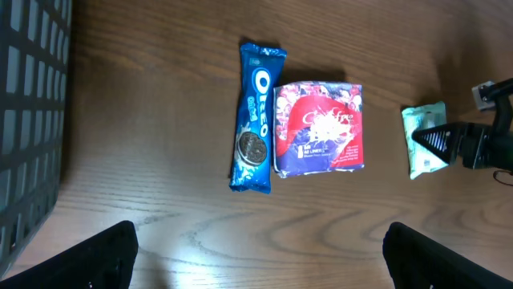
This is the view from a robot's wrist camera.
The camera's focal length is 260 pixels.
**Question:** How far away from the fingertips is the red-and-purple packet at pixel (317, 107)? Use inches.
**Answer:** 10.5 inches

